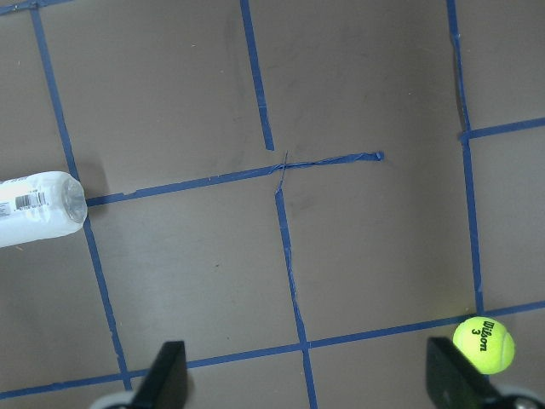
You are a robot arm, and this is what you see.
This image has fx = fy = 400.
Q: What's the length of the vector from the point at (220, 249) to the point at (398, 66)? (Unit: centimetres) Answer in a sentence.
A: The vector from the point at (220, 249) to the point at (398, 66) has a length of 31.2 cm.
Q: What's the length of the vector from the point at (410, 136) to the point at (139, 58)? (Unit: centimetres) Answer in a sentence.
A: The vector from the point at (410, 136) to the point at (139, 58) has a length of 33.9 cm.
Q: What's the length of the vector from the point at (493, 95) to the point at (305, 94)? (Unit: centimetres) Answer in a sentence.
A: The vector from the point at (493, 95) to the point at (305, 94) has a length of 22.8 cm.
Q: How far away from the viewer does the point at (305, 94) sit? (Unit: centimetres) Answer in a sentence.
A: In camera coordinates, the point at (305, 94) has a depth of 47.4 cm.
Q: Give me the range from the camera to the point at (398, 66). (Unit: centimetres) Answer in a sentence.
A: The distance between the lens and the point at (398, 66) is 47.0 cm.
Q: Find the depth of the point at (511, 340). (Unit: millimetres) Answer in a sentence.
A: From the viewpoint of this photo, the point at (511, 340) is 474 mm away.
